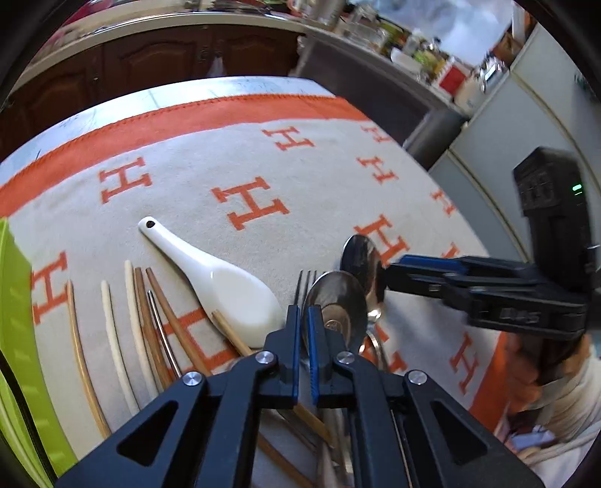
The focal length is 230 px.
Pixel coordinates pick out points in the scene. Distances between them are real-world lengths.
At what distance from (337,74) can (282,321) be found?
843 mm

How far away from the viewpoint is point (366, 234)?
7.80 inches

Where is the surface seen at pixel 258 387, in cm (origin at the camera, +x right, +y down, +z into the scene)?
(-1.3, 4.4, 6.6)

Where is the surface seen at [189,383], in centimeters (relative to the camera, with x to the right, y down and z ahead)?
(-3.7, 4.3, 6.1)

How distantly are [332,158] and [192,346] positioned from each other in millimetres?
227

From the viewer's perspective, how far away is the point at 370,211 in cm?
21.5

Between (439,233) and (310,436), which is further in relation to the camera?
(439,233)

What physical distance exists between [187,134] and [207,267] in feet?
0.54

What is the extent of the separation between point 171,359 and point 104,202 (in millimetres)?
133

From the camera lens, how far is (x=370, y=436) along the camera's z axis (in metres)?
0.04

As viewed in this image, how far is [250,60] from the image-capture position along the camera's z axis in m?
0.63

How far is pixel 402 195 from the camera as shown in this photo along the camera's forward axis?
253 millimetres

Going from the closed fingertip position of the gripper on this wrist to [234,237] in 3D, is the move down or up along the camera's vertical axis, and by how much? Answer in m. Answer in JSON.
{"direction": "up", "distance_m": 0.047}

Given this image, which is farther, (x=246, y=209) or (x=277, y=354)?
(x=246, y=209)

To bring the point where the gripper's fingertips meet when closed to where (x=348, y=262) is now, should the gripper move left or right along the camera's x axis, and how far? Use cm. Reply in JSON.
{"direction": "right", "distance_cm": 3.3}

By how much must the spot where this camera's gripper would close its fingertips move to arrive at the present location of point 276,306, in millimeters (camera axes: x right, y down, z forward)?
(-13, -4, 2)

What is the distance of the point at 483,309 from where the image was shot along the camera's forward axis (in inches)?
3.44

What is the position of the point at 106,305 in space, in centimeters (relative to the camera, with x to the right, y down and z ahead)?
(-11.9, 3.2, 10.2)

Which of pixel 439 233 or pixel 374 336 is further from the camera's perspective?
pixel 439 233

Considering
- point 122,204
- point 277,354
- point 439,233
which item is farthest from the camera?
point 439,233

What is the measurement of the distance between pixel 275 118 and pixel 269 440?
31.4 centimetres

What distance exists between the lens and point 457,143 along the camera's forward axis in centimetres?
47.1

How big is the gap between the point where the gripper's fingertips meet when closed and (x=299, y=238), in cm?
6.3

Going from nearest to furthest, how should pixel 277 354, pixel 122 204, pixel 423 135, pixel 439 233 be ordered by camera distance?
1. pixel 277 354
2. pixel 122 204
3. pixel 439 233
4. pixel 423 135

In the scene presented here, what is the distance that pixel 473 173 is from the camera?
0.47 meters

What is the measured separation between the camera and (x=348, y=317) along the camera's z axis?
5.14 inches

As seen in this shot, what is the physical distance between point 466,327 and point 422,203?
0.16 m
